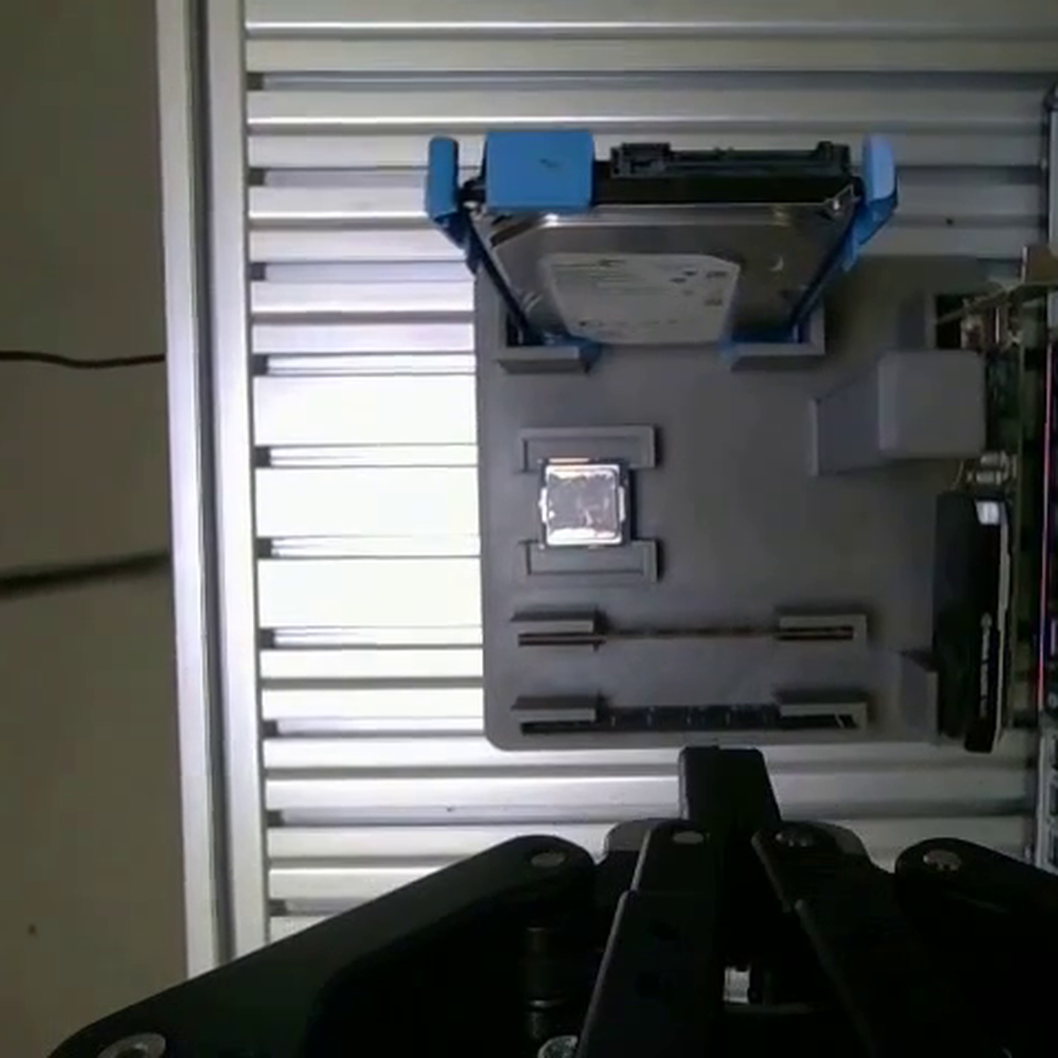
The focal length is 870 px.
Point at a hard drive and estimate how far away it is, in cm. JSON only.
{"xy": [649, 274], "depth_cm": 26.1}
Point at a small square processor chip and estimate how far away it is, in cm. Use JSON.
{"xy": [580, 505], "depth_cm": 35.5}
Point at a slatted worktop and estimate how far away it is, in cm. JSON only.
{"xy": [353, 265], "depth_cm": 36.9}
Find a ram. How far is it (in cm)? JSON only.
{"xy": [691, 713], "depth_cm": 37.0}
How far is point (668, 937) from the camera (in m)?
0.088
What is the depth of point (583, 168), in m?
0.212
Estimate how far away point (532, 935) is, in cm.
10.3
